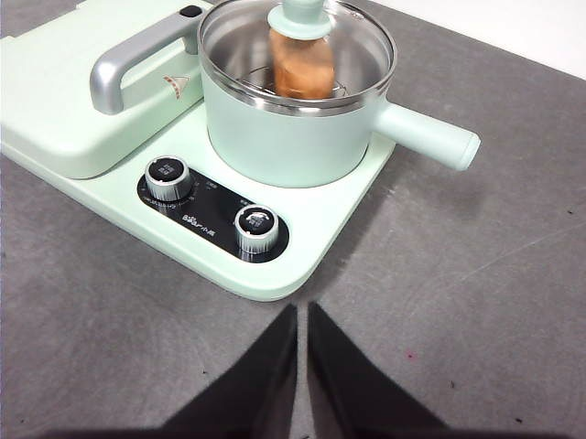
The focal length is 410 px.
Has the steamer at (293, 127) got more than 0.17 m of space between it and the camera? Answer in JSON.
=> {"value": true}
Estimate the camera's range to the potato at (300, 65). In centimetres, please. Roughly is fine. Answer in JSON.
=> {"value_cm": 33}
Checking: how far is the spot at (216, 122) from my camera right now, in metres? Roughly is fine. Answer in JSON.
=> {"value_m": 0.34}
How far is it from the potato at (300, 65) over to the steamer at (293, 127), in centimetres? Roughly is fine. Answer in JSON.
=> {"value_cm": 6}
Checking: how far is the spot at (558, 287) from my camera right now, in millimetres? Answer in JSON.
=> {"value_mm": 387}
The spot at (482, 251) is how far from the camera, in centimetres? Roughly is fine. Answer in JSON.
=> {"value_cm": 40}
